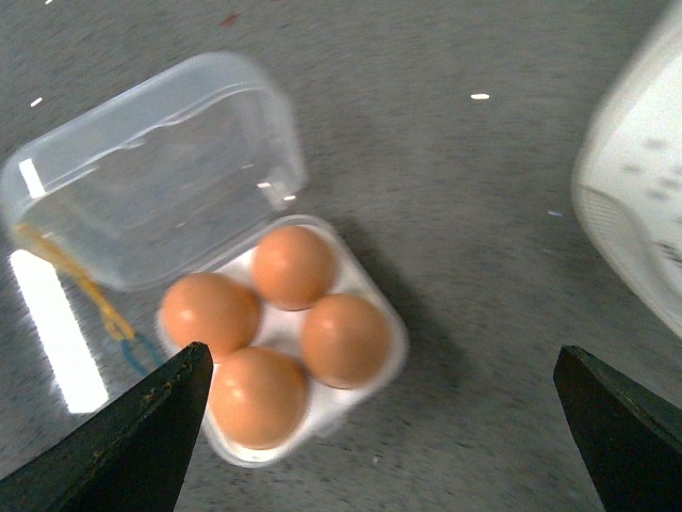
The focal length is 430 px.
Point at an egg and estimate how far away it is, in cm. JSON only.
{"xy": [259, 386], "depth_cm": 18.0}
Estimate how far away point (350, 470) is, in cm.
21.4
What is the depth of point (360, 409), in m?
0.23
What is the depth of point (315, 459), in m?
0.22
